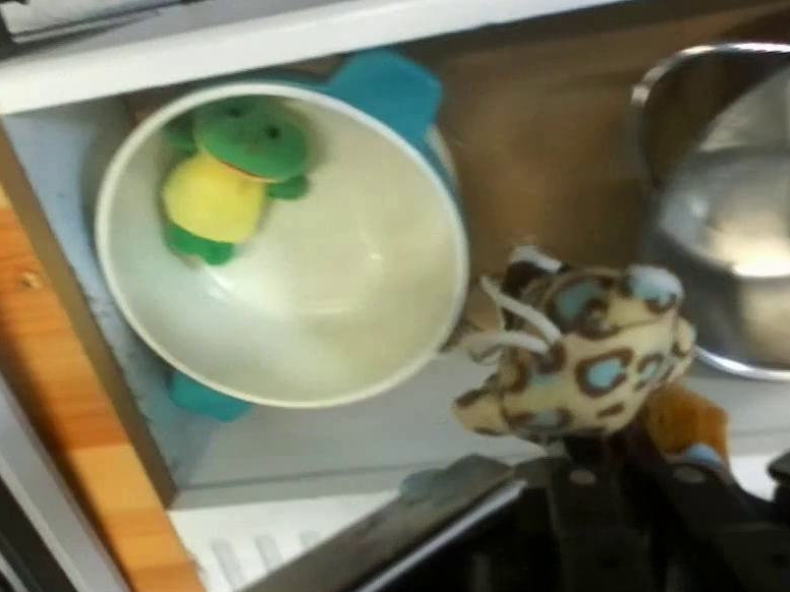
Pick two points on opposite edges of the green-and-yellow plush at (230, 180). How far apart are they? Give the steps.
Actual size ≈ 4.9 cm
Endpoints: (165, 180), (306, 180)
Apparent size = 306 - 165 = 141 px
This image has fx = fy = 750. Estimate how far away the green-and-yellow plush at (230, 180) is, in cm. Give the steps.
Distance = focal length × actual size / apparent size = 750 × 4.9 / 141 = 26.1 cm
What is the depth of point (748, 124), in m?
0.27
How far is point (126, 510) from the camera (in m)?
0.28
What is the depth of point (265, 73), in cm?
21.3
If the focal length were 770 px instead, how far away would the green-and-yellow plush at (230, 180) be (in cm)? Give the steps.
Distance = focal length × actual size / apparent size = 770 × 4.9 / 141 = 26.8 cm
